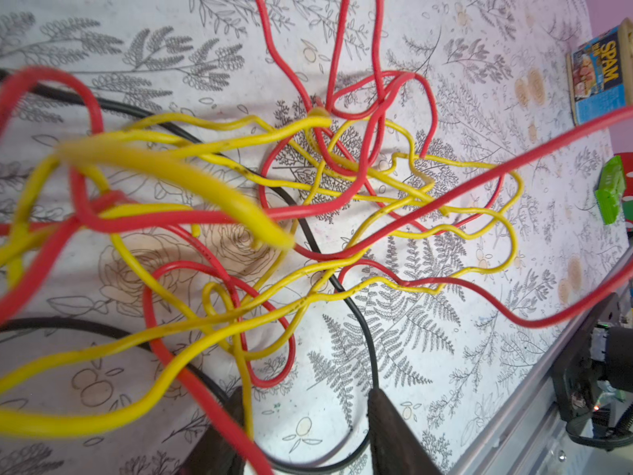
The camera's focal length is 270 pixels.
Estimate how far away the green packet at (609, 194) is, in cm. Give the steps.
True size ≈ 9.3 cm
Opposite edges: (603, 222), (618, 155)
Apparent size = √((618 − 603)² + (222 − 155)²) = 69 px
Depth = focal length × true size / apparent size = 270 × 9.3 / 69 = 36.4 cm
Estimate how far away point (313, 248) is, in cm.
13.8
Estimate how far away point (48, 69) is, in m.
0.09
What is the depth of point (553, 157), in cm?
29.9
